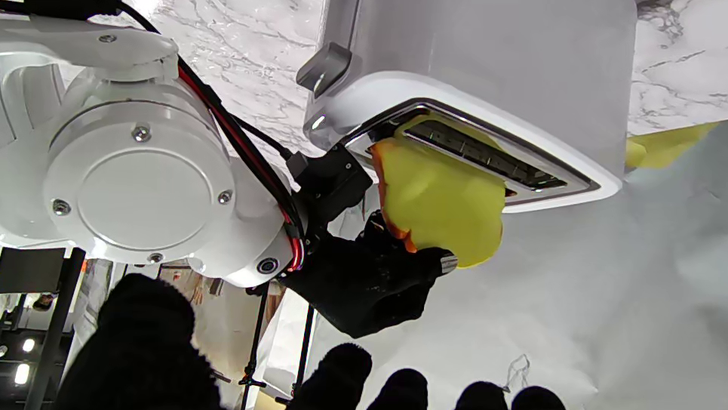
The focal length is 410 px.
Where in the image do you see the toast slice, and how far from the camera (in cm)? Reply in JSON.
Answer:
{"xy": [440, 201], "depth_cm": 32.1}

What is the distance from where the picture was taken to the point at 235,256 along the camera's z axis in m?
0.23

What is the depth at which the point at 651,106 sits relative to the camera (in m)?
0.47

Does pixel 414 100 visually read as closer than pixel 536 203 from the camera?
Yes

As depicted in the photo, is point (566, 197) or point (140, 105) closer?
point (140, 105)

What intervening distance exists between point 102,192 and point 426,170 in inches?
8.31

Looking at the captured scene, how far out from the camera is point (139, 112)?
6.56 inches

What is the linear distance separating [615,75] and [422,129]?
0.14 m

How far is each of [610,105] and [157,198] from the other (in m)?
0.28

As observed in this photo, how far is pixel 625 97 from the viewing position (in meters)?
0.29

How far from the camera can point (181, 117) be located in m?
0.17

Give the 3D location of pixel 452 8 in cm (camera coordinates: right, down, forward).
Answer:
(4.5, -9.9, 21.2)

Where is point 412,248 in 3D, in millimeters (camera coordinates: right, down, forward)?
(38, 34, 325)

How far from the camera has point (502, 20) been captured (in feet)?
0.75

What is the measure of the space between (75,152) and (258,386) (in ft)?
5.03

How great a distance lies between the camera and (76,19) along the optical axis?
0.22 metres

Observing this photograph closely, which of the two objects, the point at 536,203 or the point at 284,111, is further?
the point at 284,111

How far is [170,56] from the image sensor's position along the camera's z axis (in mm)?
201
